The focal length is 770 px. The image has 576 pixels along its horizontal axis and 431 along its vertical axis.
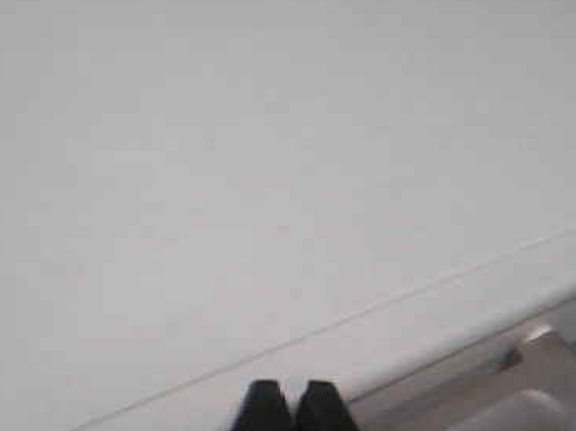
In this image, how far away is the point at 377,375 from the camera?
0.439ft

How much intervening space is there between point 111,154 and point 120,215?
0.066 feet

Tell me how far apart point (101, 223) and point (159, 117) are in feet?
0.131

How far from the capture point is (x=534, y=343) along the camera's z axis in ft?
0.513

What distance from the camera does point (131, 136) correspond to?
0.174 meters

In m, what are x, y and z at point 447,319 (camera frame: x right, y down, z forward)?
(0.030, 0.020, 0.145)

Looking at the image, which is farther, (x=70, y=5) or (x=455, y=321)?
(x=70, y=5)

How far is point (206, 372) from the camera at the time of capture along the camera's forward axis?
0.127m

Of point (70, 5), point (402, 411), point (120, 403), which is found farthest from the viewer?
point (70, 5)

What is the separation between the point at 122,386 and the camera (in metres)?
0.123

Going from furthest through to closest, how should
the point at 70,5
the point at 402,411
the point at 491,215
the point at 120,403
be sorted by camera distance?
the point at 70,5 > the point at 491,215 > the point at 402,411 > the point at 120,403

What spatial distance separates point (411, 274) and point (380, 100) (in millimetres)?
65

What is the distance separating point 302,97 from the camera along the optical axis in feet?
0.646

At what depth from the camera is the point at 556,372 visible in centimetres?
15.1

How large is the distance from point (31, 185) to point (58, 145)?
0.048ft

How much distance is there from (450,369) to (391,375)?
0.051 feet

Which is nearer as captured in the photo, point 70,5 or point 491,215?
point 491,215

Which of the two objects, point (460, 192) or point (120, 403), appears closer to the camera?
point (120, 403)

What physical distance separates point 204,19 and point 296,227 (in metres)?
0.093

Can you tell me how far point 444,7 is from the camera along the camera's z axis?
10.01 inches

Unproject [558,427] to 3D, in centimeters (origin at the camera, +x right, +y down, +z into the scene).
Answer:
(5.0, 3.9, 14.3)

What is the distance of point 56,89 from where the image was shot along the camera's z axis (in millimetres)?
185

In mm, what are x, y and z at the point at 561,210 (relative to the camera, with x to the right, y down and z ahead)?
(62, -1, 175)
